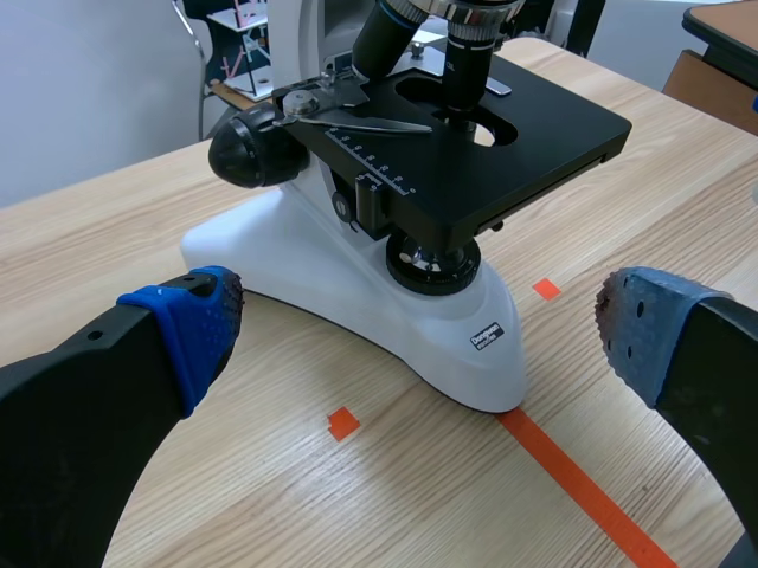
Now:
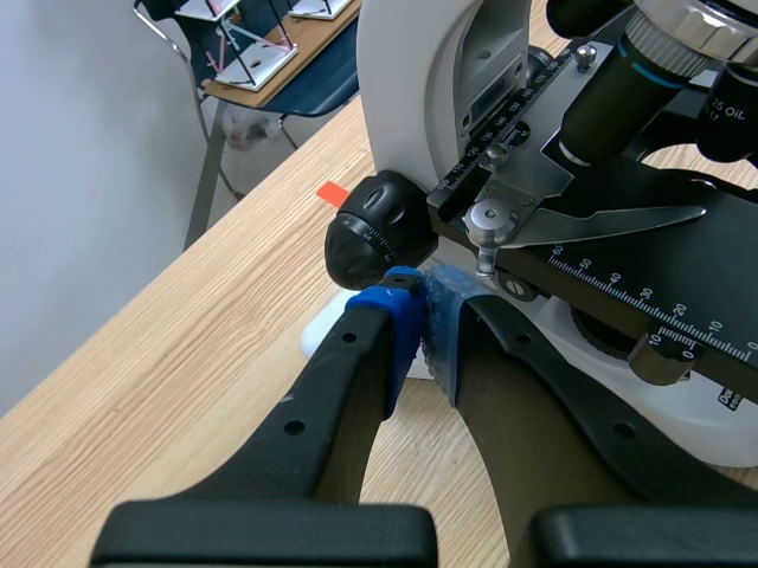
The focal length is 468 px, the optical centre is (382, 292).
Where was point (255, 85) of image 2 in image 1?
[255, 96]
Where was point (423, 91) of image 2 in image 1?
[297, 30]
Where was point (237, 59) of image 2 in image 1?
[248, 73]
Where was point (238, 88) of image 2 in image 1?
[240, 94]
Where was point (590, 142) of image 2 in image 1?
[364, 63]
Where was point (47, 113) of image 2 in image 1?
[59, 55]
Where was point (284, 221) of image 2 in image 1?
hidden
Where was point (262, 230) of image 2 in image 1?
[196, 170]
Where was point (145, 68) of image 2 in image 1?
[166, 54]
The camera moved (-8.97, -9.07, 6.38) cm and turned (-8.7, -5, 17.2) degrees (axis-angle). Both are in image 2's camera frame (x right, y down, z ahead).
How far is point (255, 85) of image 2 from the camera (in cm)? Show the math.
In image 1: (255, 96)
Lens distortion: small
With the camera's turn undone = (255, 96) rotated by (8.7, 5, -17.2) degrees = (225, 58)
Shift in x = 225 − 255 = -30 px
Pixels from centre = 225 − 382 = -157 px
Depth = (focal length × move right − pixels from centre × move ahead) / shift = (468 × (-8.97) − (-157) × 6.38) / (-30) = (-4197.96 − (-1001.66)) / (-30) = -3196.3 / (-30) = 106.5 cm
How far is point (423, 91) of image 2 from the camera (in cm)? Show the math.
In image 1: (297, 30)
Lens distortion: small
With the camera's turn undone = (297, 30) rotated by (8.7, 5, -17.2) degrees = (242, -30)
Shift in x = 242 − 423 = -181 px
Pixels from centre = 242 − 382 = -140 px
Depth = (focal length × move right − pixels from centre × move ahead) / shift = (468 × (-8.97) − (-140) × 6.38) / (-181) = (-4197.96 − (-893.2)) / (-181) = -3304.76 / (-181) = 18.3 cm
